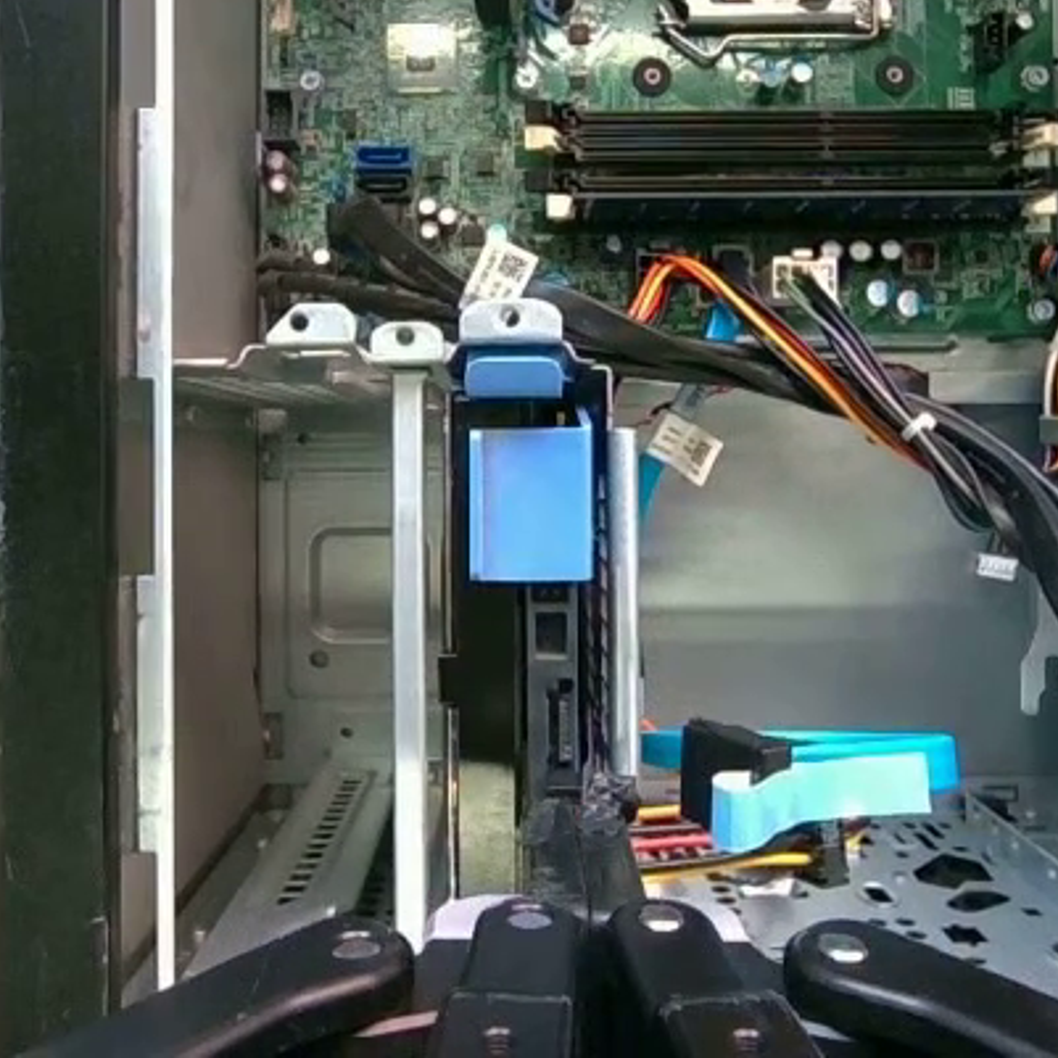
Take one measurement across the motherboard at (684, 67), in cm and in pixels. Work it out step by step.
Real size ≈ 24.3 cm
Edges: (265, 67), (1054, 67)
Size in pixels = 1054 - 265 = 789 px
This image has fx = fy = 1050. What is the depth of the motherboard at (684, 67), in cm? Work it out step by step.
Distance = focal length · real size / size in pixels = 1050 · 24.3 / 789 = 32.3 cm
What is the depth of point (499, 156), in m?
0.319
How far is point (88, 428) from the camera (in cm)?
16.1
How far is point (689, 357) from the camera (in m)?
0.258
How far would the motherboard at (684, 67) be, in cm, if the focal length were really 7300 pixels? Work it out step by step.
Distance = focal length · real size / size in pixels = 7300 · 24.3 / 789 = 224.8 cm
